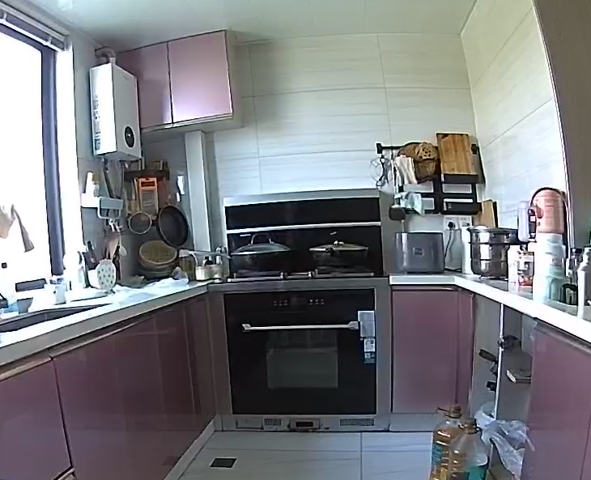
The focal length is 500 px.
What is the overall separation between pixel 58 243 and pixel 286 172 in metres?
1.388

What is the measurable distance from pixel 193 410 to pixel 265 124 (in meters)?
1.779

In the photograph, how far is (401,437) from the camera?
2.307 m

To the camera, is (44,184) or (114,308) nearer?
(114,308)

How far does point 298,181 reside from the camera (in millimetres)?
3028

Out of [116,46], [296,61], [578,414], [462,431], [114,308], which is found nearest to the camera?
[578,414]

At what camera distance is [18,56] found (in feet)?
7.007

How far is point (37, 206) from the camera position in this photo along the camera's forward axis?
224.3 cm

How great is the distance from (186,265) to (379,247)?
110.3cm

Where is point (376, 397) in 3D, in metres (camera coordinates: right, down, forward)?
(0.418, 0.776, 2.398)

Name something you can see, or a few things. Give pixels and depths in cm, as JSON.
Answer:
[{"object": "oven", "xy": [305, 351], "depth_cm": 244.1}]

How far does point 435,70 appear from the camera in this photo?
9.682 ft

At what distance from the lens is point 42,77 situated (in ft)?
7.707

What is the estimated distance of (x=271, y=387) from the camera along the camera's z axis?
2461 millimetres

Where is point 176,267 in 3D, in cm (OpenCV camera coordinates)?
(-69.7, 15.2, 287.3)

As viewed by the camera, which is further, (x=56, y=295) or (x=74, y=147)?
(x=74, y=147)

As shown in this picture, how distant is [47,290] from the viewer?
196.4 cm

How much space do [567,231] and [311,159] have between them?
1.677 meters
